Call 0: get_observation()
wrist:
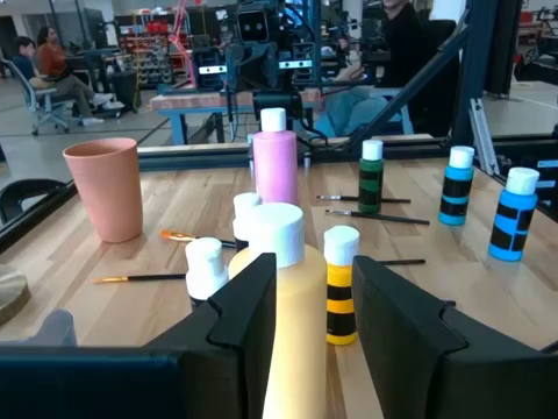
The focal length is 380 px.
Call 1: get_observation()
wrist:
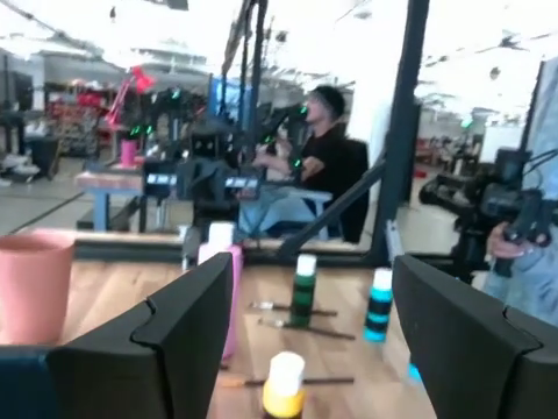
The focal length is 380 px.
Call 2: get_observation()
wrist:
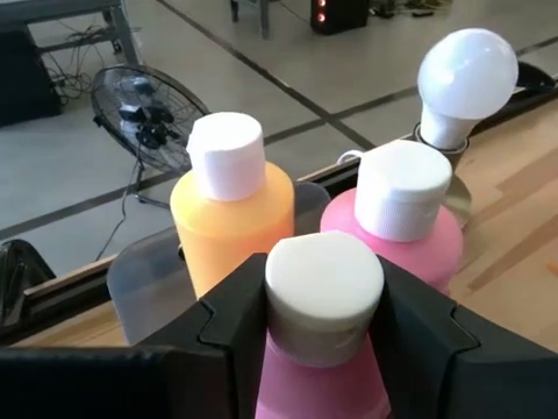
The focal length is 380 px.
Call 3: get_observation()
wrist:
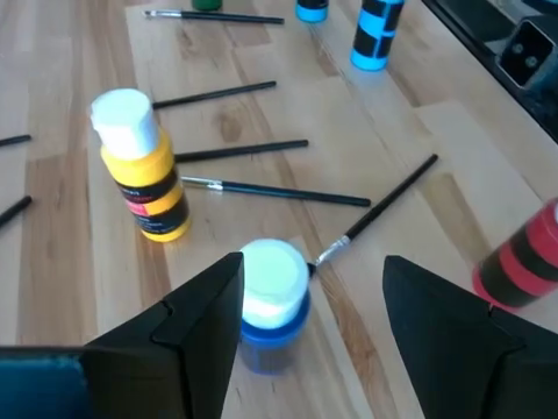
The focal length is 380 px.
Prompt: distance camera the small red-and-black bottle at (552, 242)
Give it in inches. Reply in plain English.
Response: It's 6.6 inches away.

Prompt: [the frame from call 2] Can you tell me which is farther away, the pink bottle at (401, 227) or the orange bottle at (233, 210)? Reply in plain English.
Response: The orange bottle is the more distant one.

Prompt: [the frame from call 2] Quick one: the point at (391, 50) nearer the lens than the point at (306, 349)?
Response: No

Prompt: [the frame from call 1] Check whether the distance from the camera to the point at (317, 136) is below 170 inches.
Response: Yes

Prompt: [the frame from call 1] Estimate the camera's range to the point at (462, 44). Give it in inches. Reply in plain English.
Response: 173.6 inches, roughly.

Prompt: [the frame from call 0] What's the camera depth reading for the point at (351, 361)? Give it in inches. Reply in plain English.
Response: It's 11.8 inches away.

